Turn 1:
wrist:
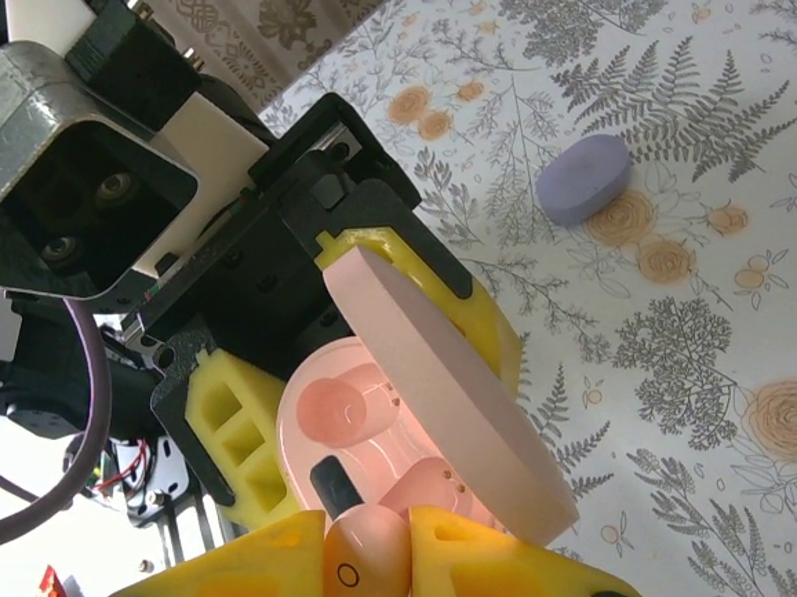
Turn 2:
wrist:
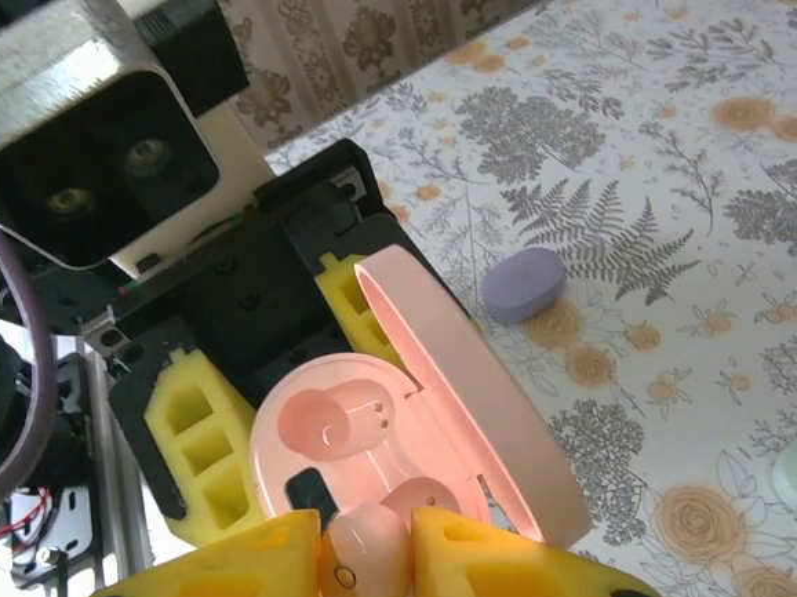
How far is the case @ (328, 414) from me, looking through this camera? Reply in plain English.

The depth of the case @ (328, 414) is 0.116 m.

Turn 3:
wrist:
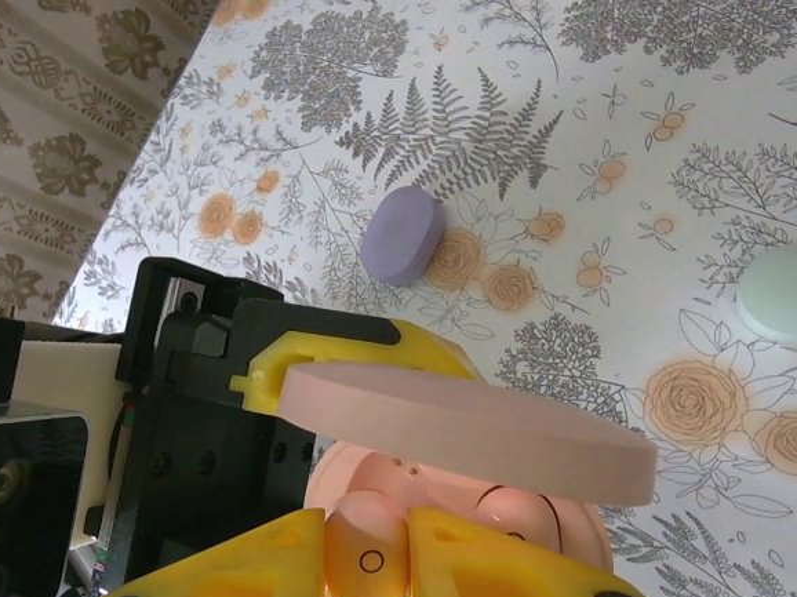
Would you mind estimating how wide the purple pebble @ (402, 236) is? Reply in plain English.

The breadth of the purple pebble @ (402, 236) is about 0.044 m.

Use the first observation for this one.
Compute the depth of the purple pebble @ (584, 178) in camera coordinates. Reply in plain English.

The estimated depth of the purple pebble @ (584, 178) from the camera is 0.330 m.

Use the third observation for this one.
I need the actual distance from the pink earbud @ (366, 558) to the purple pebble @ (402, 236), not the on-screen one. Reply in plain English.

The pink earbud @ (366, 558) and the purple pebble @ (402, 236) sit about 0.251 m from each other.

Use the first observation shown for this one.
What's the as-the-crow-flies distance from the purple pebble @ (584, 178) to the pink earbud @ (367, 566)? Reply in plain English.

The real-world distance between the purple pebble @ (584, 178) and the pink earbud @ (367, 566) is approximately 0.310 m.

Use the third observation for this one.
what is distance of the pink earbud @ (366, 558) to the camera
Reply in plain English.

The pink earbud @ (366, 558) has a depth from the camera of 0.086 m.

